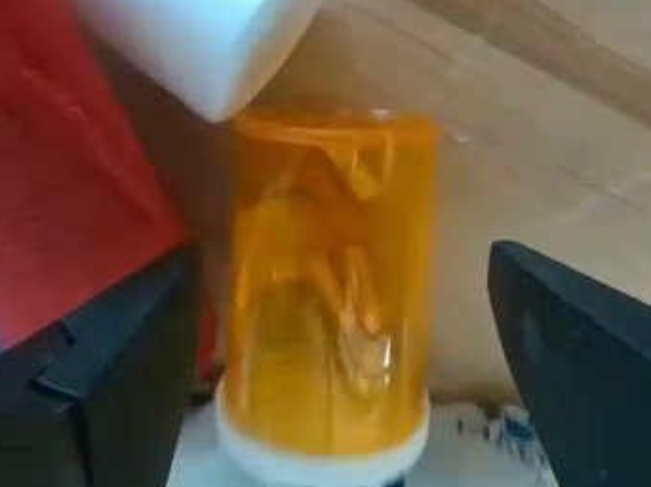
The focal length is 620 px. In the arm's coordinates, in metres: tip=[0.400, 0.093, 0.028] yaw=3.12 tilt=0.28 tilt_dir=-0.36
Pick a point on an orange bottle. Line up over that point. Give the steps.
Orange bottle: at (330, 288)
Where the gripper would land: (370, 270)
Error right in the picture ≈ -0.007 m
Error up in the picture ≈ -0.003 m
Picture right, in the arm's axes = (cos(yaw), sin(yaw)) = (cos(3.12), sin(3.12)) = (-1.000, 0.022)
Picture up, in the arm's axes = (-sin(yaw), cos(yaw)) = (-0.022, -1.000)
Move = error right × picture right + error up × picture up = -0.007 × (-1.000, 0.022) + (-0.003) × (-0.022, -1.000) = (0.007, 0.003) m
Goal = tip + move = (0.400, 0.093) + (0.007, 0.003) = (0.407, 0.096) m
Length of the move = √(0.007² + 0.003²) = 0.008 m
Lined up before moving (within 0.02 m)? 0.008 < 0.02, so yes
